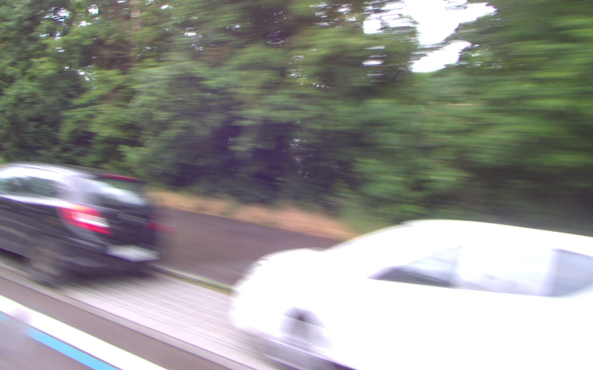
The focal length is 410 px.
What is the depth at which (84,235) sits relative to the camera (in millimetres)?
4696

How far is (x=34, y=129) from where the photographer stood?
16978 mm

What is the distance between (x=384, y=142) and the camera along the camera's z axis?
10712 millimetres

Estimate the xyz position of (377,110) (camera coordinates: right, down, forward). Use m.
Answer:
(1.92, -1.73, 10.22)

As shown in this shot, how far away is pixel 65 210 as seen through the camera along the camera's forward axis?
473cm

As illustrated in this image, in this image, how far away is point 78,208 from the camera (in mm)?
4778

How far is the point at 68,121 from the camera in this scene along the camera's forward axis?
56.2 feet

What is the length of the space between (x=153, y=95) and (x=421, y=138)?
726cm

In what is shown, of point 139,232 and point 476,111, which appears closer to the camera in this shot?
point 139,232

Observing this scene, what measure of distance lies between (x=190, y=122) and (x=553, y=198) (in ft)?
29.3

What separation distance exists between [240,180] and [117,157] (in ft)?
20.8

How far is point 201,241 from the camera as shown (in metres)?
8.65

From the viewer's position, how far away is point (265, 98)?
10.5m

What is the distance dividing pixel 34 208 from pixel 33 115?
14606 mm

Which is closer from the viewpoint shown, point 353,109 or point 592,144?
point 592,144

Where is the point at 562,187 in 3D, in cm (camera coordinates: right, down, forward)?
(551, 5, 920)

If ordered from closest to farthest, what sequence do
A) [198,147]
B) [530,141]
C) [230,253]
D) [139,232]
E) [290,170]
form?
[139,232], [230,253], [530,141], [290,170], [198,147]

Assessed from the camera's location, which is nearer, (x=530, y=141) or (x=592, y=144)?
(x=592, y=144)

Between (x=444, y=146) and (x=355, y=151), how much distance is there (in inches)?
88.8

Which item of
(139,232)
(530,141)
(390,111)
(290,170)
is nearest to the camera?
(139,232)

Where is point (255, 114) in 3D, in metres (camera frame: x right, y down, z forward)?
(-0.96, -1.58, 9.62)

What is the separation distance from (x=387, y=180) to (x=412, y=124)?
1572mm

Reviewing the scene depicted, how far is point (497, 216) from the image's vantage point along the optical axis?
12355 millimetres
